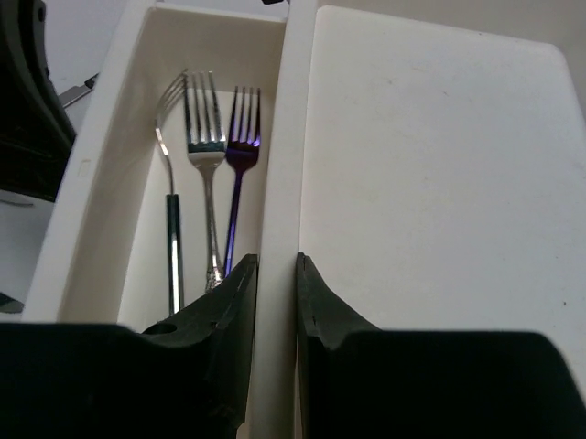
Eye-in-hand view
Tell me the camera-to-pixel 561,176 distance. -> Its depth is about 0.178 meters.
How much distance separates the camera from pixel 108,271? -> That's 0.190 meters.
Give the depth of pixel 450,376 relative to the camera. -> 0.032 meters or so.
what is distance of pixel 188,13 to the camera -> 0.214 meters, roughly.
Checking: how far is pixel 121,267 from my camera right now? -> Approximately 0.204 meters.
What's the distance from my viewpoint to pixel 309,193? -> Estimated at 0.163 meters.
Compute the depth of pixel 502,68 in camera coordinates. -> 0.206 meters.
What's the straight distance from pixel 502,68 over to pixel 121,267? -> About 0.248 meters, straight-line.
